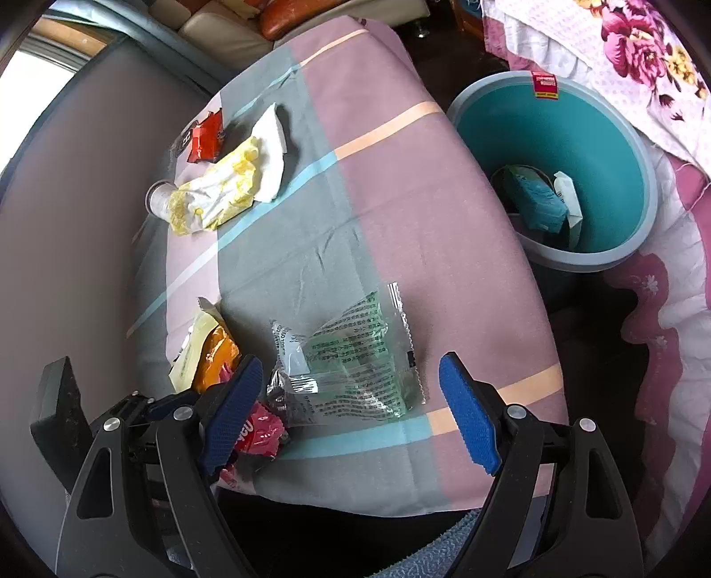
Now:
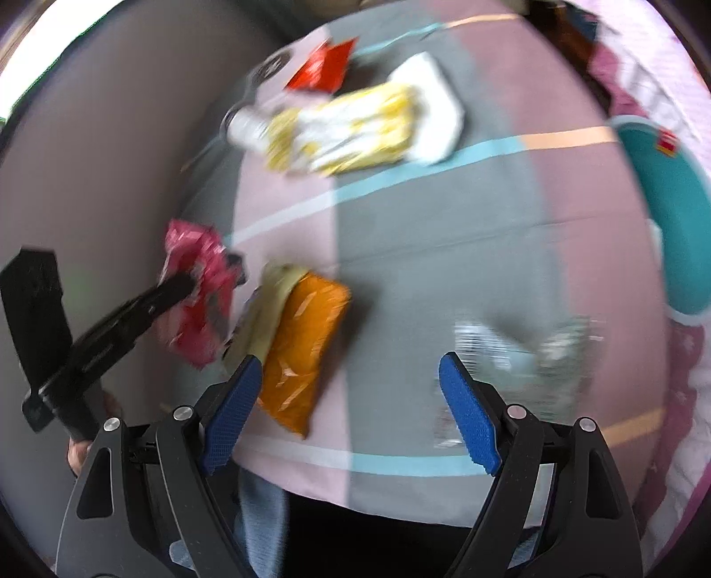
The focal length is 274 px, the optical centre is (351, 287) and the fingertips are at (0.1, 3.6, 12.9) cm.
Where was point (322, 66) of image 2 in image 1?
[202, 139]
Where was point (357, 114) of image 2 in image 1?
[223, 176]
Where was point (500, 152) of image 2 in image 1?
[318, 171]
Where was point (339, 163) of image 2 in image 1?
[216, 218]
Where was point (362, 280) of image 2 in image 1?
[234, 307]
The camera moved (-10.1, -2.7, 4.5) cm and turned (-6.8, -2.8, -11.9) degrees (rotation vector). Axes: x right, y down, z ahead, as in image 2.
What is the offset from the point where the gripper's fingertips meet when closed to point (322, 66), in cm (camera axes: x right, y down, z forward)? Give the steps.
In image 1: (202, 139)
Lens distortion: too large to triangulate
Depth ≈ 20.4 cm
Right of the camera ≈ -2.8 cm
Down from the camera ≈ -21.8 cm
From the fingertips = (right, down, depth) - fingertips = (-2.8, -21.8, 20.4) - (0.1, 3.6, 12.9) = (-2.9, -25.4, 7.5) cm
Between the fingers? no
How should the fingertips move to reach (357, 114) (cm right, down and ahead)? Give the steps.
In image 1: (223, 176)
Lens distortion: too large to triangulate
Depth ≈ 19.7 cm
Right of the camera ≈ 0.5 cm
Down from the camera ≈ -14.4 cm
From the fingertips = (right, down, depth) - fingertips = (0.5, -14.4, 19.7) - (0.1, 3.6, 12.9) = (0.4, -18.0, 6.8) cm
Between the fingers? no
